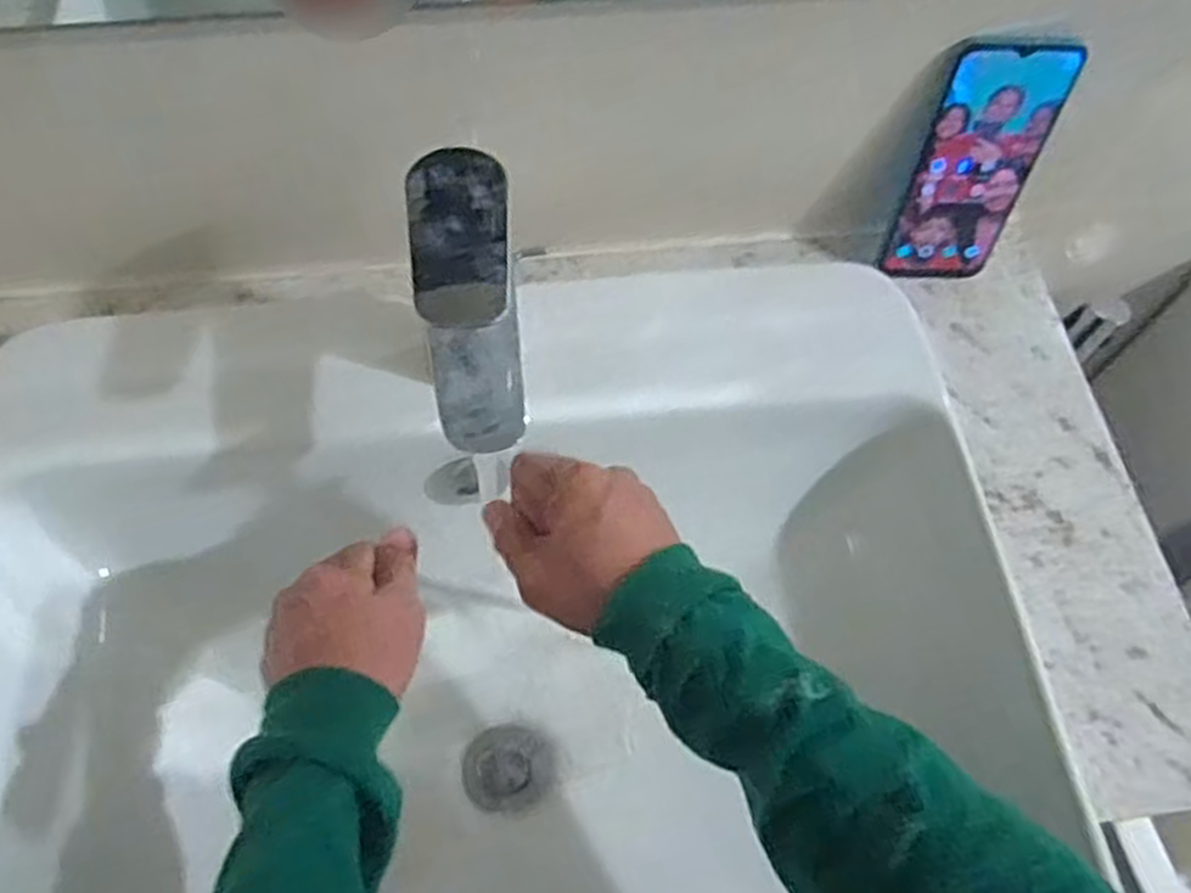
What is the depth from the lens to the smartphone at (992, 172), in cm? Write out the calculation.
Opposite edges: (1030, 39), (912, 278)
Actual size parallel to the image plane ≈ 16.5 cm
Size in the image = sqrt((1030 - 912)^2 + (278 - 39)^2) = 267 px
Focal length ≈ 920 px
Depth = focal length * actual size / size in the image = 920 * 16.5 / 267 = 56.9 cm
